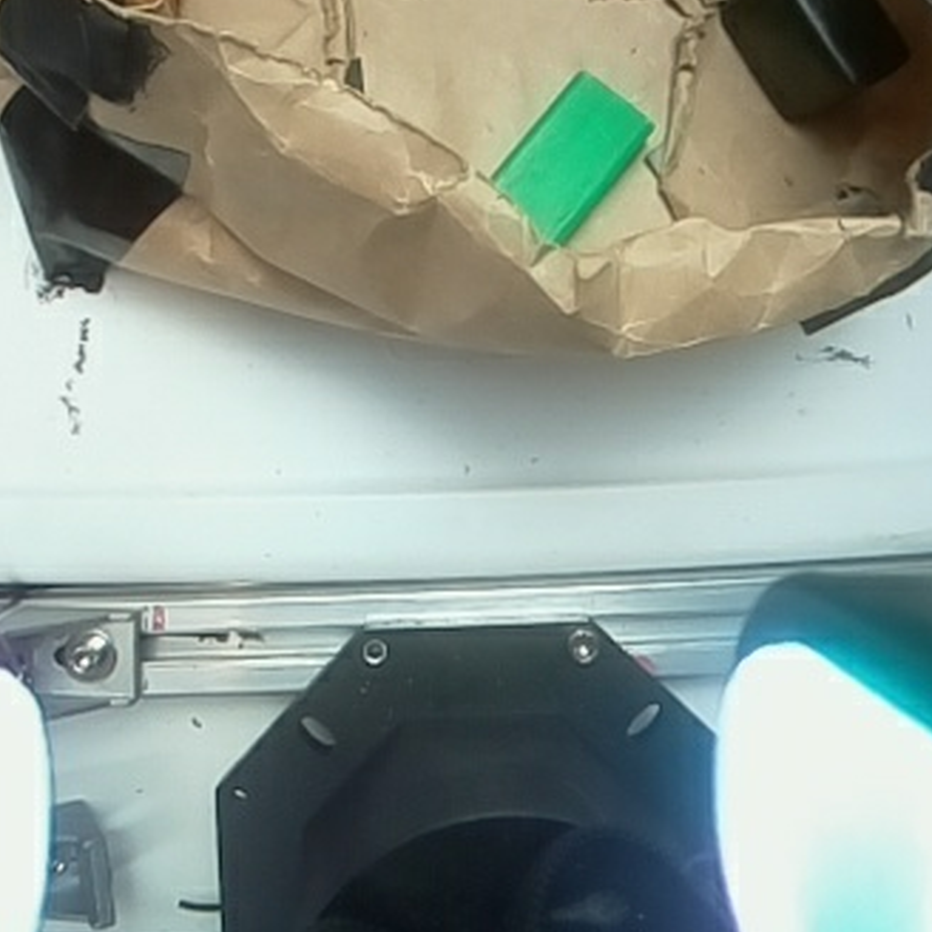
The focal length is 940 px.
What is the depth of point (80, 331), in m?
0.302
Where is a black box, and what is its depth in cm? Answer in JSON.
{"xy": [811, 21], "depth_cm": 25.8}
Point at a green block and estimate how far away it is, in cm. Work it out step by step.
Location: (575, 154)
Endpoints: (532, 125), (610, 191)
Size in the image = √((610 − 532)² + (191 − 125)²) = 102 px
Real size ≈ 3.1 cm
Depth = focal length × real size / size in the image = 940 × 3.1 / 102 = 28.6 cm
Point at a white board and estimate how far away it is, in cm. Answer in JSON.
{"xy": [427, 461], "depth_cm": 29.5}
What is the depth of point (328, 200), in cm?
18.2
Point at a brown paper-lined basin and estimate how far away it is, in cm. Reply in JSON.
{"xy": [427, 245], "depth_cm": 18.1}
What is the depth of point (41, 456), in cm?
29.8
